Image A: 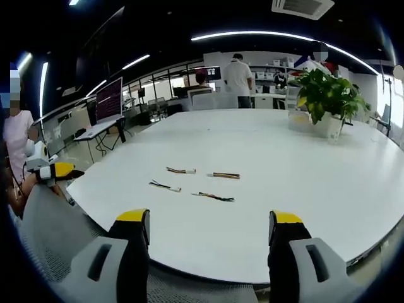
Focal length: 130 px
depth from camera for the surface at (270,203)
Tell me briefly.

About 9.0 inches.

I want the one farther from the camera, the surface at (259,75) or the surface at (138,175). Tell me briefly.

The surface at (259,75), by depth.

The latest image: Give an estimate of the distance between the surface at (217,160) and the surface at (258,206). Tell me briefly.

The distance is about 7.7 inches.

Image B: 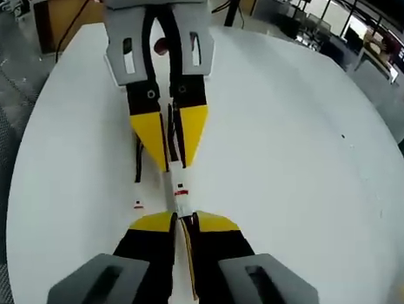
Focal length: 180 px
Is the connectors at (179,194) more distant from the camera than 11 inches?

No.

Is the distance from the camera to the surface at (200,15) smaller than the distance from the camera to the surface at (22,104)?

Yes.

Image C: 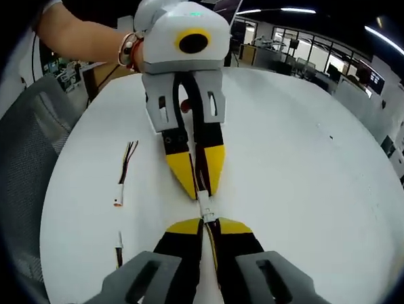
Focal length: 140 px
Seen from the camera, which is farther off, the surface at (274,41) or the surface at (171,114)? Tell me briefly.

Looks like the surface at (274,41).

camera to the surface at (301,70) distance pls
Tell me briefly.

About 132.0 inches from the camera.

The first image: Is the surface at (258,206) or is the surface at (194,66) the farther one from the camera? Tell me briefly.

It would be the surface at (194,66).

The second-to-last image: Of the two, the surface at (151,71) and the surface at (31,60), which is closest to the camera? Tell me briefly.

Closer: the surface at (151,71)

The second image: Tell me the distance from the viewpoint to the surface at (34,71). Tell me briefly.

About 7.8 inches from the camera.

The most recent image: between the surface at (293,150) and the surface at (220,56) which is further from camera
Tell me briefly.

I'd go with the surface at (293,150).

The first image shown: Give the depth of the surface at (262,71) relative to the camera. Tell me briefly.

Roughly 176.2 inches.

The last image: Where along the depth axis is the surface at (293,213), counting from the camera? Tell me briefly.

I'd estimate 5.0 inches.

